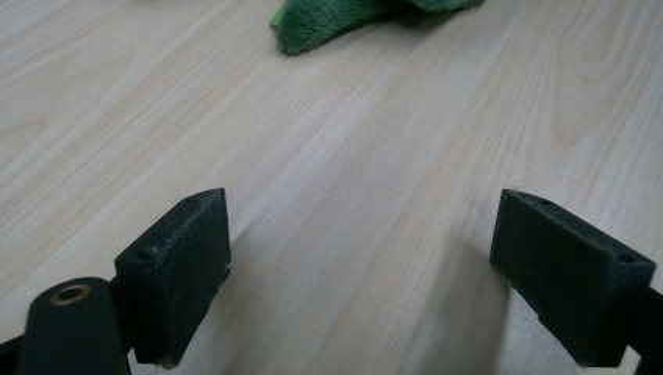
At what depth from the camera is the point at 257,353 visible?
92mm

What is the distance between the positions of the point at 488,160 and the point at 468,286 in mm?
47

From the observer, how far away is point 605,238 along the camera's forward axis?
0.202ft

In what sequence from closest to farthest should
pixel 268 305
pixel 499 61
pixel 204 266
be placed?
pixel 204 266, pixel 268 305, pixel 499 61

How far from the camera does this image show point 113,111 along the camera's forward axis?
13.1cm

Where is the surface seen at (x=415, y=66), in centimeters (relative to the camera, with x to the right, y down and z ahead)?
(3.5, -5.1, 14.2)

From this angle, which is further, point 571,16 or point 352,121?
point 571,16

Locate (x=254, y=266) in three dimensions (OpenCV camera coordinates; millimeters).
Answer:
(-24, 24, 103)

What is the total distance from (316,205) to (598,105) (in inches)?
4.64

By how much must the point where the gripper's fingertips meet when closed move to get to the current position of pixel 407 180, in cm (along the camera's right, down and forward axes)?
(1.6, -1.0, 0.3)

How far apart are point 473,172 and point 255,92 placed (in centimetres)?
8.8

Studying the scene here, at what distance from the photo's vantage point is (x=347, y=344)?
0.093m

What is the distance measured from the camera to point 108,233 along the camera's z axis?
10.8 centimetres

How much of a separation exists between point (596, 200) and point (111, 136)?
173 millimetres

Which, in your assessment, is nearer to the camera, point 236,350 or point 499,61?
point 236,350

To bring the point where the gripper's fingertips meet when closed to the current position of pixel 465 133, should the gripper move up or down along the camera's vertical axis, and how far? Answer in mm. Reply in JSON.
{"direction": "up", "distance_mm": 28}

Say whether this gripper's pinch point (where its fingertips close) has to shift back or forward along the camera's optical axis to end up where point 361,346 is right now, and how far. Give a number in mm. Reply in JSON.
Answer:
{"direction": "back", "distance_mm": 21}

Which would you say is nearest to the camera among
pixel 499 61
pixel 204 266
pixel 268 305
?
pixel 204 266

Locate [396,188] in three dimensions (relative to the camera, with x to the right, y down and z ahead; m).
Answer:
(0.022, 0.000, 0.115)

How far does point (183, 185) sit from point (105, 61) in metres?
0.075

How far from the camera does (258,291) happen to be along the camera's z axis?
9.9 cm

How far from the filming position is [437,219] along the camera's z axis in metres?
0.110

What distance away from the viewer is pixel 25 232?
10.8 cm

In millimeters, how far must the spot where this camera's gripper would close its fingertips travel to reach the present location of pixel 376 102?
46

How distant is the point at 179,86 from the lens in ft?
0.450

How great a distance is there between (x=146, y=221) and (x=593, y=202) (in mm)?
148

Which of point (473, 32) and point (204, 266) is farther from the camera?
point (473, 32)
